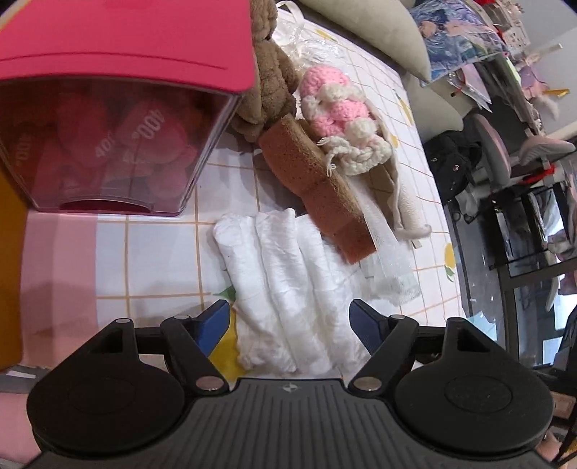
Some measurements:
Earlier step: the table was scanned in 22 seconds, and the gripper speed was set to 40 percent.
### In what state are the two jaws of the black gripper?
Open, spread apart

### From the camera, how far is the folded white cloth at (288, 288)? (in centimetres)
16.6 cm

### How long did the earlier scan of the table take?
22 seconds

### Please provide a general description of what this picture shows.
The picture shows a black gripper above a table with a grid-patterned covering, on which a red box, a brown block, a white cloth and several soft items are placed, with chairs and other furniture in the background.

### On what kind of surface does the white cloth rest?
The white cloth rests on a white surface with a tile-like grid pattern.

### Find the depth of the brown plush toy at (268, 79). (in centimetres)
16.5 cm

